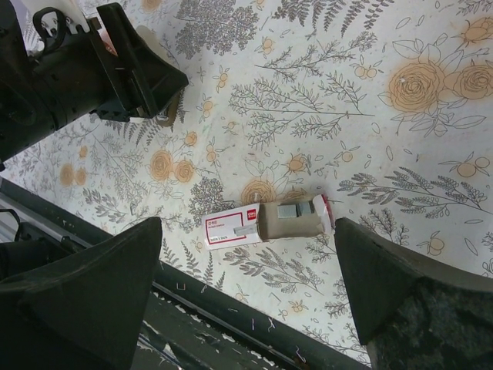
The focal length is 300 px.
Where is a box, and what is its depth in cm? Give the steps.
Pixel: (256, 223)
Opposite edges: (203, 231), (331, 212)
Apparent span = √((331 − 203)² + (231 − 212)²) = 129 px
Actual span ≈ 13.1 cm
Depth = focal length × actual span / apparent span = 300 × 13.1 / 129 = 30.5 cm
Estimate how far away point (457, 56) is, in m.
0.232
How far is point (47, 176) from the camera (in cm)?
52.2
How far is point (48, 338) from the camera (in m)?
0.067
